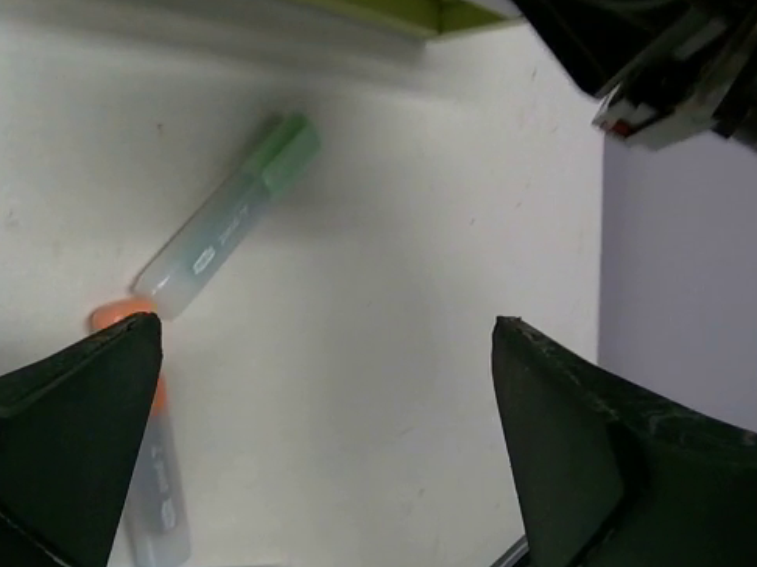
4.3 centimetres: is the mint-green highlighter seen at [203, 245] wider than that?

no

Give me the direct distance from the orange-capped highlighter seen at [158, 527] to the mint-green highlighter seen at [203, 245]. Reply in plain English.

Looks like 11.8 centimetres.

